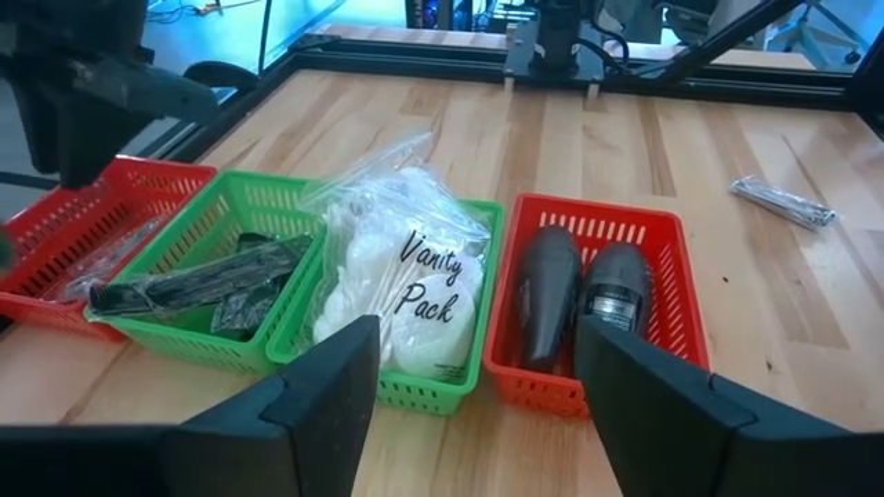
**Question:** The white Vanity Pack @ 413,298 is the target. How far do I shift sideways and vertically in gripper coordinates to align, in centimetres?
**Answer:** 2.7 centimeters left, then 4.7 centimeters down

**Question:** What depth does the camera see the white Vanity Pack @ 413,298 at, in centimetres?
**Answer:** 23.5 centimeters

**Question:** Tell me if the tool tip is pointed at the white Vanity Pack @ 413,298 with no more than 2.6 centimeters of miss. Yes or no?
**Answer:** No

